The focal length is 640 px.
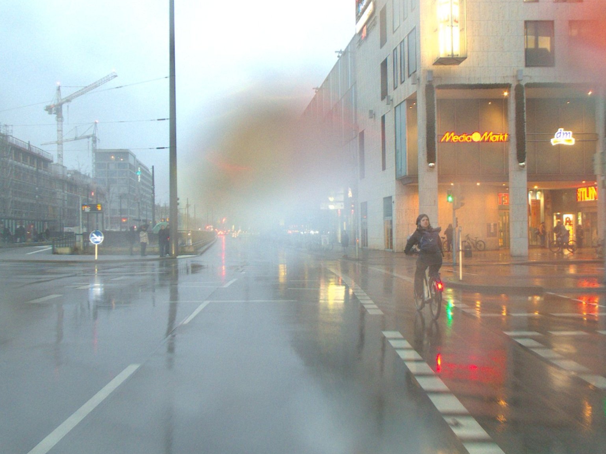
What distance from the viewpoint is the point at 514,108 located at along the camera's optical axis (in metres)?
35.9

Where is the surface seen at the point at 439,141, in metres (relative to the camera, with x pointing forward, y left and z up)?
(36.24, -7.71, 4.62)

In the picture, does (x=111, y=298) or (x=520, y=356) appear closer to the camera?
(x=520, y=356)

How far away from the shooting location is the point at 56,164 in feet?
93.9

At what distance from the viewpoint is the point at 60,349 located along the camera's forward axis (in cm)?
2822

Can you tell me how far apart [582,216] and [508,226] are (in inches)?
295

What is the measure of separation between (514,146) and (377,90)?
13.3 m

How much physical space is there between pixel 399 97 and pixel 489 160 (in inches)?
263

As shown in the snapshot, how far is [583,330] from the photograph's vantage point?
9.29 m

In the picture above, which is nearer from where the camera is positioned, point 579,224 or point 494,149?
point 494,149

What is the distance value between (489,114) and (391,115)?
6.32 meters

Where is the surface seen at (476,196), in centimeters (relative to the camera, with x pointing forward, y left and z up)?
(4245, -1150, 195)

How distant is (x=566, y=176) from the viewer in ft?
132

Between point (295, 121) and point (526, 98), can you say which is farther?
point (295, 121)

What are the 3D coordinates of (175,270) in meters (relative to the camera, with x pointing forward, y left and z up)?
(35.57, 7.13, -2.31)

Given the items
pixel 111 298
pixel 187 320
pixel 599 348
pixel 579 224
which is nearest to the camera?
pixel 599 348

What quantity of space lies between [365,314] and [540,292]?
107 ft

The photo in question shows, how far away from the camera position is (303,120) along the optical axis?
46987mm

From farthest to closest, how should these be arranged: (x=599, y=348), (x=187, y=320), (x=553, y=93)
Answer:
(x=553, y=93) > (x=187, y=320) > (x=599, y=348)

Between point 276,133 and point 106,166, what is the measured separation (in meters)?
19.6

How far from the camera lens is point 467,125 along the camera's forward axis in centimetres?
3959

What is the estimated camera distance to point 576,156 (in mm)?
39815

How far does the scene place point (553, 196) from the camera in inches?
1944
